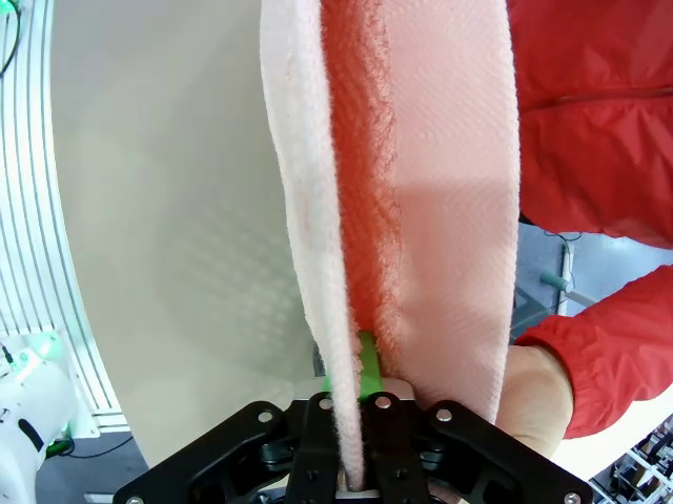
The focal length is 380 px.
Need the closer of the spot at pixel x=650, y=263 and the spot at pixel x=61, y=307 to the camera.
spot at pixel x=61, y=307

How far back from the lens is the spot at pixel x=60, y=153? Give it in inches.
14.7

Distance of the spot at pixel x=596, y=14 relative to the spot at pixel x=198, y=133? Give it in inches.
19.8

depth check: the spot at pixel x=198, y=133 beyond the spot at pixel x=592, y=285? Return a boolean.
False

